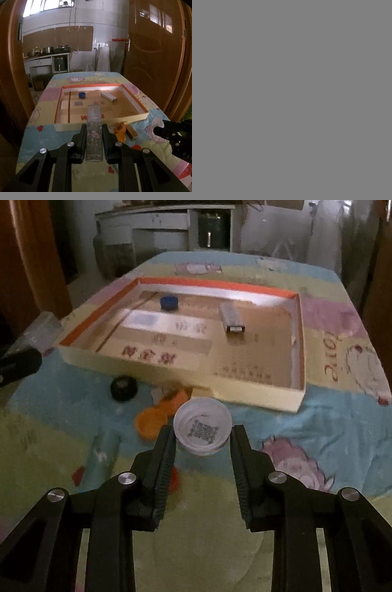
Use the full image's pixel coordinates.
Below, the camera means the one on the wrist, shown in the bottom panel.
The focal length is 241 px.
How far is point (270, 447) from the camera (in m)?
0.200
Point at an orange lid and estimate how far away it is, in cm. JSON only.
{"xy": [154, 416], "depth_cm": 21.6}
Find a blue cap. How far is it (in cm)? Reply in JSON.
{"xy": [169, 303], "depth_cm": 37.5}
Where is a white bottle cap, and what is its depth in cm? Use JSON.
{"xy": [203, 426], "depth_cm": 12.0}
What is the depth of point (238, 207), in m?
1.436
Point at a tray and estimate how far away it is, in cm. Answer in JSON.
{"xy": [178, 371], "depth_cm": 23.2}
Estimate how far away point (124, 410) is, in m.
0.235
